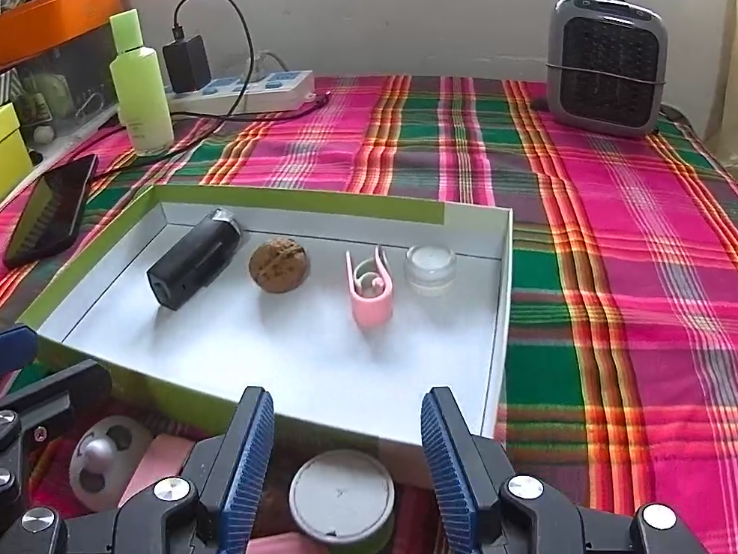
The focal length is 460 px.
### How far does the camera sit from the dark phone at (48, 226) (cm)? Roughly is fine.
34 centimeters from the camera.

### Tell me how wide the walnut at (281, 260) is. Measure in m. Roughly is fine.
roughly 0.03 meters

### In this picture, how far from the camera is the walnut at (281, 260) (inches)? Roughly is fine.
Roughly 9 inches from the viewpoint.

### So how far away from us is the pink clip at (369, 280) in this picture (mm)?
Roughly 237 millimeters from the viewpoint.

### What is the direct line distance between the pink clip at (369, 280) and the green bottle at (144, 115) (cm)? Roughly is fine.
Around 32 centimeters.

